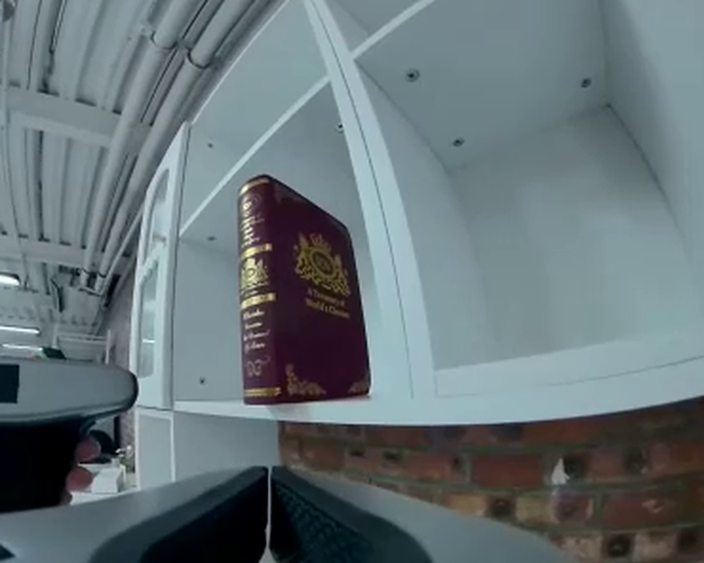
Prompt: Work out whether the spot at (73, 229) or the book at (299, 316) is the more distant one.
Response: spot at (73, 229)

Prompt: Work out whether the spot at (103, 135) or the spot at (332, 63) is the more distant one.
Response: spot at (103, 135)

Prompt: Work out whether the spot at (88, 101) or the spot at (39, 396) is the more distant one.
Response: spot at (88, 101)

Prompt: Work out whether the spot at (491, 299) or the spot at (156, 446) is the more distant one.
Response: spot at (156, 446)

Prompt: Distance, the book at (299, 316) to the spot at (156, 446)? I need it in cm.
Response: 57.9

